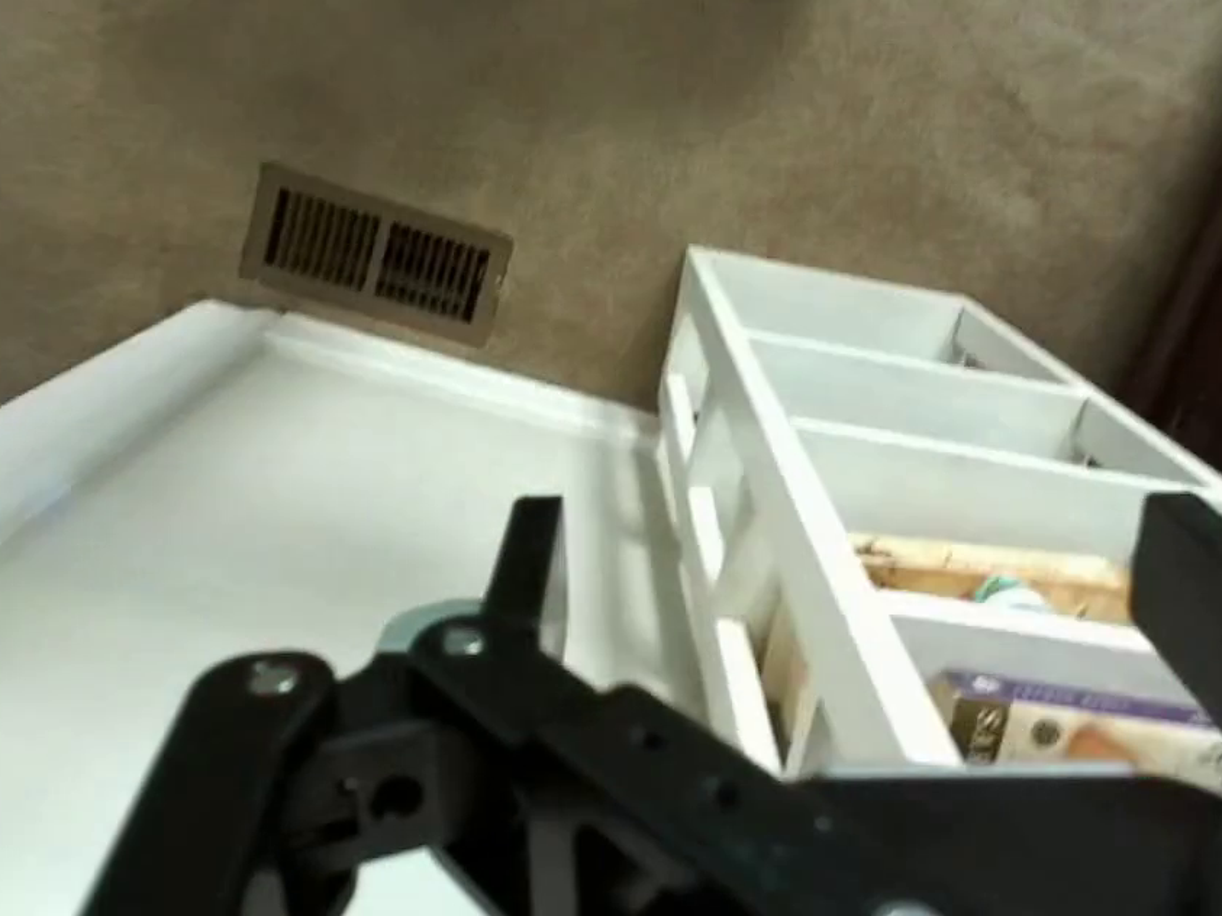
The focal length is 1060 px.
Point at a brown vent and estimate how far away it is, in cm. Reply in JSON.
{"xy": [344, 247], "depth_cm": 116.3}
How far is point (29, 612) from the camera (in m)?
0.589
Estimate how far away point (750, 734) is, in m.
0.567
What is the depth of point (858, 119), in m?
1.156
